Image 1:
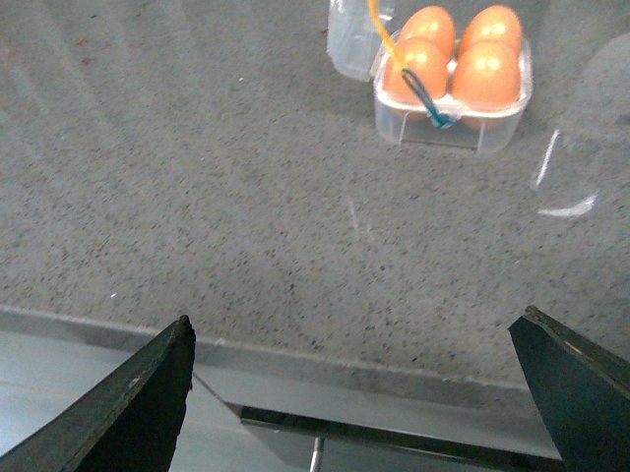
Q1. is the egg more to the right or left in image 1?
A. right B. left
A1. A

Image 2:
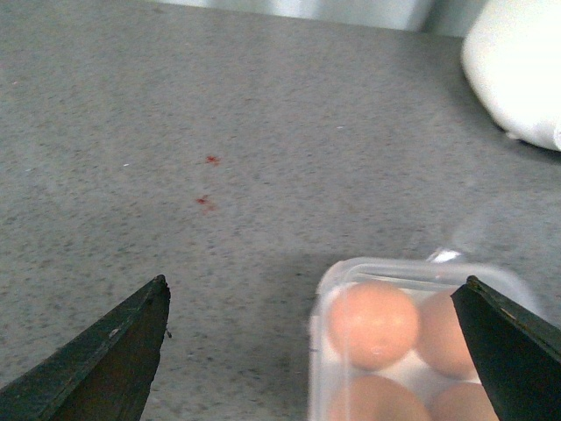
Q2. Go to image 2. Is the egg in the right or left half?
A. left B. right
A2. B

